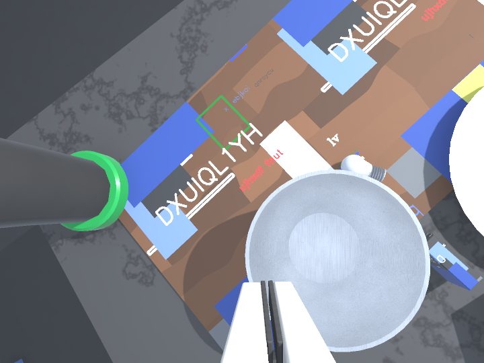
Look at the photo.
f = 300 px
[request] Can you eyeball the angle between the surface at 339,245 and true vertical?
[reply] about 90°
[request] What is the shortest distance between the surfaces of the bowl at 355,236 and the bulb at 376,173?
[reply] about 0.9 inches
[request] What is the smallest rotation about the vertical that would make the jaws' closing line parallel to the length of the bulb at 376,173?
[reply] about 21°
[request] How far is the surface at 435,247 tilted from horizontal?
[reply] about 0°
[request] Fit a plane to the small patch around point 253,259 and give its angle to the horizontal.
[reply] about 81°
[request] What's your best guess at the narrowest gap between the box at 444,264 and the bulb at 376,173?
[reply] about 2.3 inches
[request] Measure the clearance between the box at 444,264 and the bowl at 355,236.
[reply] about 0.7 inches
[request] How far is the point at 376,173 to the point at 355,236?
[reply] about 2.6 inches
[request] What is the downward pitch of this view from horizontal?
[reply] about 79°
